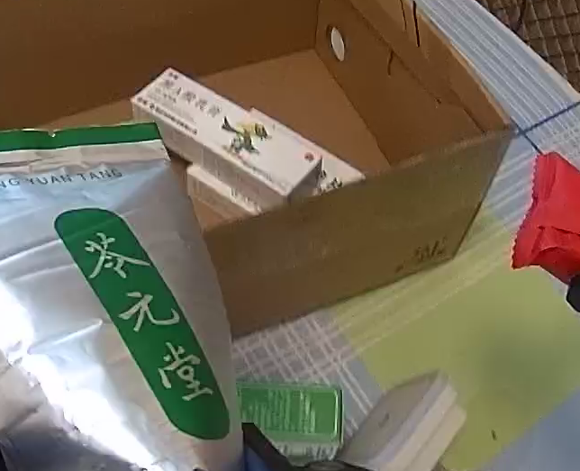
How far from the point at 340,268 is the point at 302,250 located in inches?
1.87

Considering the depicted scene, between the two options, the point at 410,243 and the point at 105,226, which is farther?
the point at 410,243

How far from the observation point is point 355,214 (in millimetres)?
324

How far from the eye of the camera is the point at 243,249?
306 mm

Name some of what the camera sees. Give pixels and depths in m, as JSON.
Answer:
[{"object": "big silver bag", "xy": [62, 311], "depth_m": 0.123}]

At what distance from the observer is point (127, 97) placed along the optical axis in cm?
48.1

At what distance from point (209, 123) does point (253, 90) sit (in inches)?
3.83

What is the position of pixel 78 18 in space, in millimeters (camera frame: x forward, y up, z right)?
(406, 143, -131)

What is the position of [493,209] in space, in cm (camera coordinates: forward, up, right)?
(46.4, 1.9, 14.7)

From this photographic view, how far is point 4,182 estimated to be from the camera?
0.141 m

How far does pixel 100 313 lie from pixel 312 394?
0.701 ft

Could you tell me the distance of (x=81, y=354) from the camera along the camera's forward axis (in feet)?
0.390

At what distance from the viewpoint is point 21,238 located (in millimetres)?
132

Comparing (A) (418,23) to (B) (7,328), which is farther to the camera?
(A) (418,23)

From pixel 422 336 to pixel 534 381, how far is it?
7.9 centimetres

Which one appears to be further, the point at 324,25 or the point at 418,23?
the point at 324,25

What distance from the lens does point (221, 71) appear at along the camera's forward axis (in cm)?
50.4

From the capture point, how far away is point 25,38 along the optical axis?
397mm
